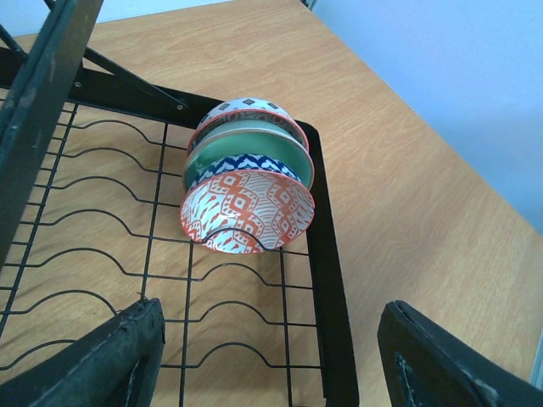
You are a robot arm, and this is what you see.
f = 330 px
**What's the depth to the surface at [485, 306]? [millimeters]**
Depth: 436 millimeters.

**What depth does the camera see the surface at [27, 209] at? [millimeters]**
Its depth is about 283 millimeters.

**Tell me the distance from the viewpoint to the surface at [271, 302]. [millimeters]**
Depth: 333 millimeters.

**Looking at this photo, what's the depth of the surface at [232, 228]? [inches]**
13.1 inches from the camera.

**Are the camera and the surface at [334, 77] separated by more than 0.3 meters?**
yes

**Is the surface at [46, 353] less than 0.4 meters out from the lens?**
yes

